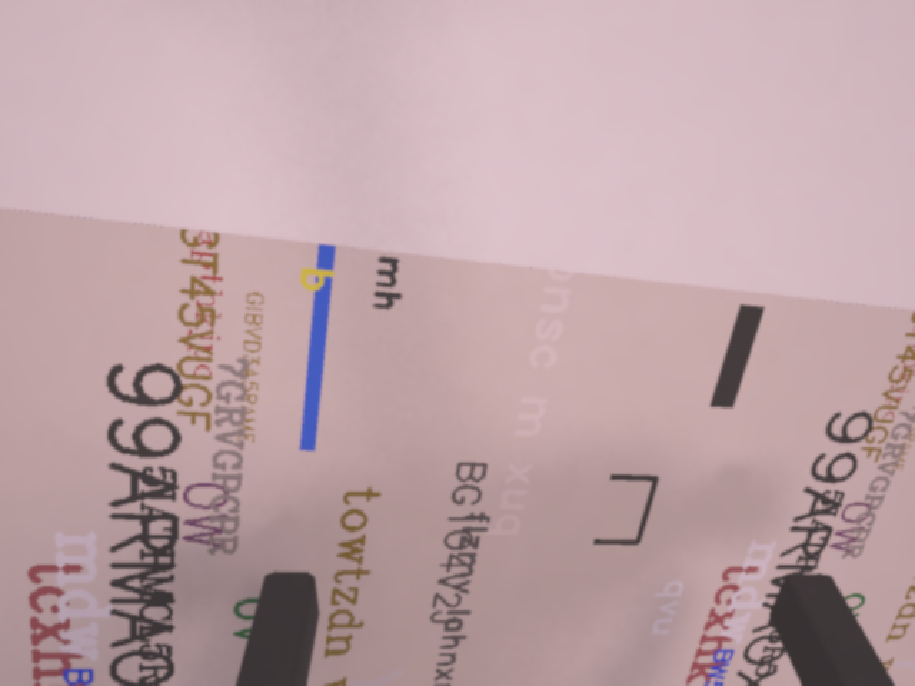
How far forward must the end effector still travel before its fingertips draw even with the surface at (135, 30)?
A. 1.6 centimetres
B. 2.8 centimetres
B
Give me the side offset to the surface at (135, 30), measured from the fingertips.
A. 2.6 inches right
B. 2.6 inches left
B
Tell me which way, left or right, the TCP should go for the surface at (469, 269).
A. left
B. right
A
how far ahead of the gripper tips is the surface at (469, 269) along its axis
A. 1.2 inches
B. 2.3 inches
A
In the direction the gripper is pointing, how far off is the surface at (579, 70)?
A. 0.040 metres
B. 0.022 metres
A
